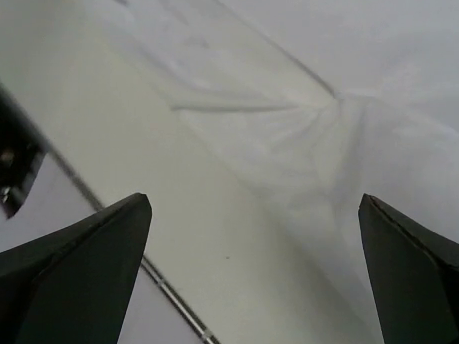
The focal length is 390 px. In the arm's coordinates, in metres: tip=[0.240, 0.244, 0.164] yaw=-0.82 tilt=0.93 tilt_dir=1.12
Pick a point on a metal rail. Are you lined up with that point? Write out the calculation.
Metal rail: pixel (193, 322)
Where the gripper would land if it went straight down: (352, 176)
Gap right in the image ~ -0.145 m
Gap up in the image ~ -0.139 m
Image right, in the arm's axes = (cos(yaw), sin(yaw)) = (cos(-0.82), sin(-0.82)) = (0.682, -0.731)
Image up, in the arm's axes = (-sin(yaw), cos(yaw)) = (0.731, 0.682)
Move = gap right * image right + gap up * image up = -0.145 * (0.682, -0.731) + (-0.139) * (0.731, 0.682) = (-0.200, 0.011) m
Target = tip + move = (0.240, 0.244) + (-0.200, 0.011) = (0.040, 0.255) m
Length of the move = sqrt((-0.200)**2 + 0.011**2) = 0.200 m
Lined up (within 0.02 m)? 0.200 >= 0.02, so no
